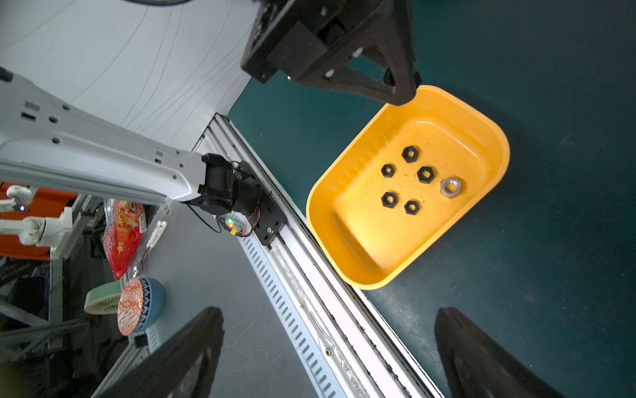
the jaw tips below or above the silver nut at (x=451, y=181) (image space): below
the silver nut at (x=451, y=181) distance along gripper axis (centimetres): 21.9
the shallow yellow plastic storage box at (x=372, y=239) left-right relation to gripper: right
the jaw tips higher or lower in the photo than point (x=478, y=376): higher
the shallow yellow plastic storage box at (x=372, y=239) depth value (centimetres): 34.2
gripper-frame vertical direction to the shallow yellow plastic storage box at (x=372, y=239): down
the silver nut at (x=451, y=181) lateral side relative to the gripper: right
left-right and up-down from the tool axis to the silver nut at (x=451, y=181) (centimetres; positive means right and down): (17.5, 3.2)
